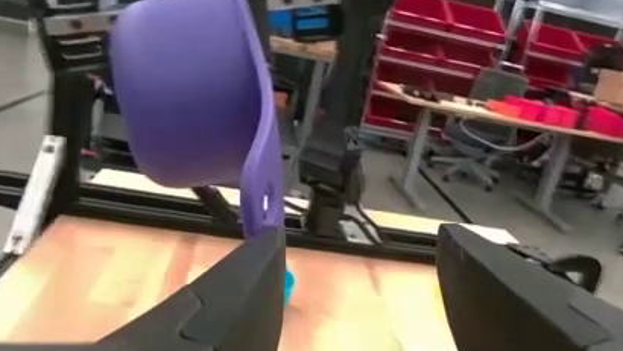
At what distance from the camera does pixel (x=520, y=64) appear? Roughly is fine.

4.4 metres

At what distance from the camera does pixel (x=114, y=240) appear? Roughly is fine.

0.6 metres

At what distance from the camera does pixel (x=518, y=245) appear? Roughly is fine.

0.8 metres

